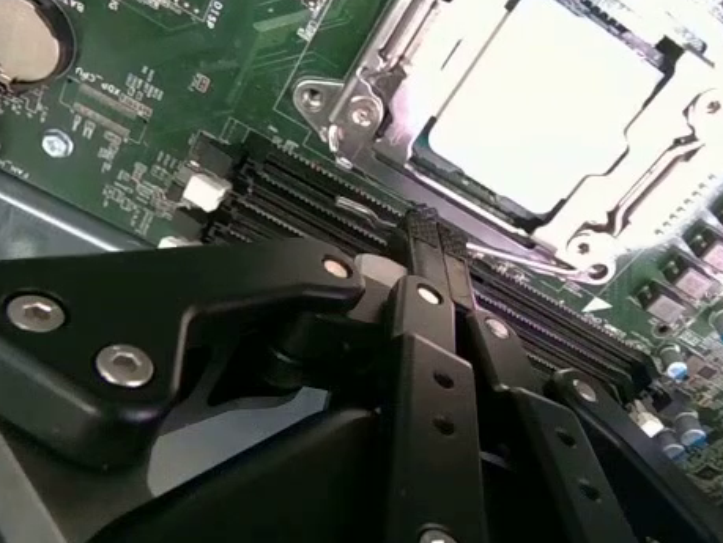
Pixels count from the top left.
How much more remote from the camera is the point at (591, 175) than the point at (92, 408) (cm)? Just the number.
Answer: 9.1
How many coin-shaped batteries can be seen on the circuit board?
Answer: There is one coin-shaped battery.
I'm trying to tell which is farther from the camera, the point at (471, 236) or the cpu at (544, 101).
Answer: point at (471, 236)
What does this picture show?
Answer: A black robotic gripper reaches over a green computer motherboard, with its fingertips at a metal lever beside the processor socket.
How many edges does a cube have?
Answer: A cube has twelve edges.
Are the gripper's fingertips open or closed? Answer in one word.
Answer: Closed
